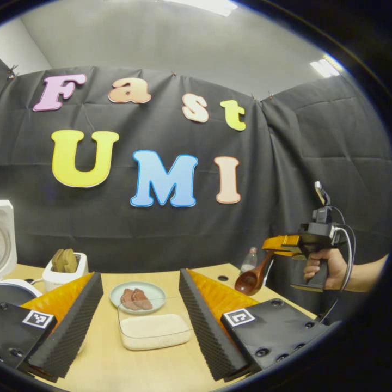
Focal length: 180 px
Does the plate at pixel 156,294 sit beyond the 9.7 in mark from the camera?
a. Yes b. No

a

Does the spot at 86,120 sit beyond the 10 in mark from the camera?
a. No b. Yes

b

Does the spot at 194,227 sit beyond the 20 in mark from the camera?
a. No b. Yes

b

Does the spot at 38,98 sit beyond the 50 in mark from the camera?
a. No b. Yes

a

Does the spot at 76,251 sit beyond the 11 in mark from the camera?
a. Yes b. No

a

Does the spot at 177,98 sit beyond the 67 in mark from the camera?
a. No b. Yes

a

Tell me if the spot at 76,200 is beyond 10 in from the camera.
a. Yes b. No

a

